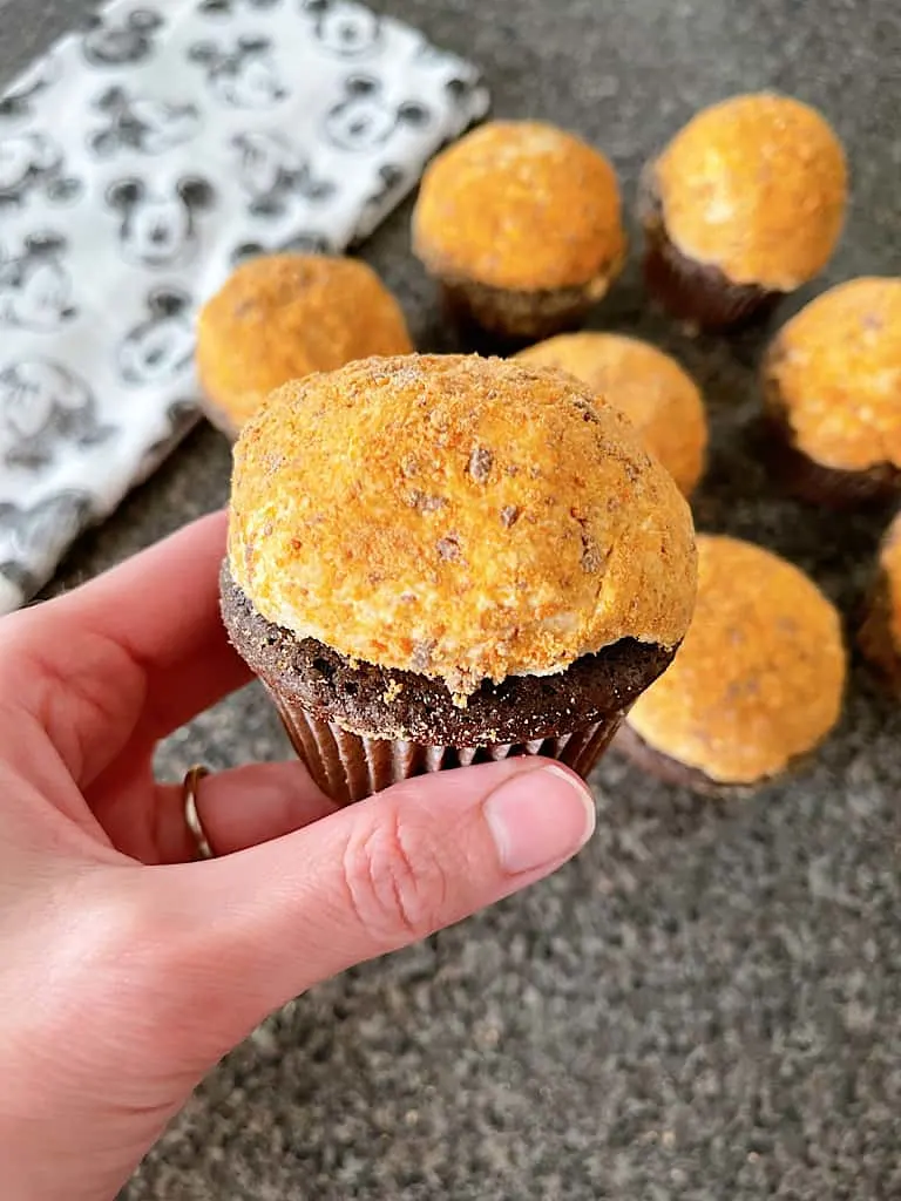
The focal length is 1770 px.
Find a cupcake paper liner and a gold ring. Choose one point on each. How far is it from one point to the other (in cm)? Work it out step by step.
Cupcake paper liner: pixel (411, 759), depth ≈ 26.2 cm
Gold ring: pixel (192, 809), depth ≈ 33.8 cm
Gap across the image ≈ 4.7 cm
Depth gap = 33.8 - 26.2 = 7.6 cm
Distance = √(gap across the image² + depth gap²) = √(4.7² + 7.6²) = 8.9 cm
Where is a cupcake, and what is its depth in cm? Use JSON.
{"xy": [449, 568], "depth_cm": 23.4}
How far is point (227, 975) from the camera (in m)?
0.248
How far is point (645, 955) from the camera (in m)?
0.355
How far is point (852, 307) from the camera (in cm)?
37.5
